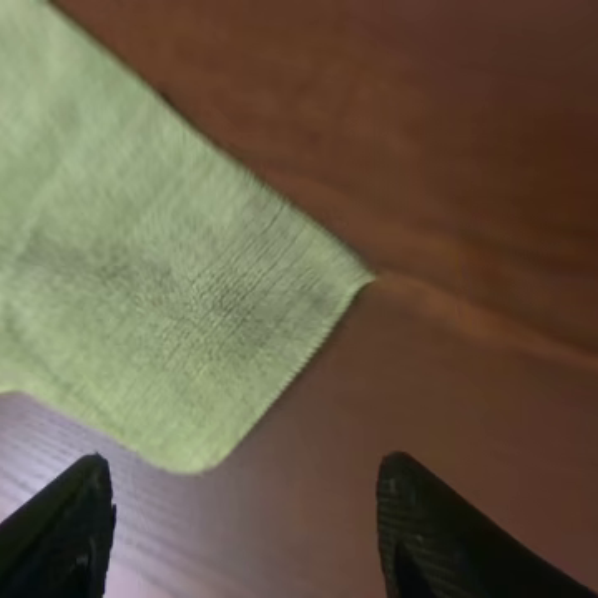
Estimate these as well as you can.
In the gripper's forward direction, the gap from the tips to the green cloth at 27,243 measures 7.9 inches.
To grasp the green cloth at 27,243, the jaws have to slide left.
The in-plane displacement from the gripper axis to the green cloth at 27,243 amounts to 4.5 inches to the left and 0.9 inches down.
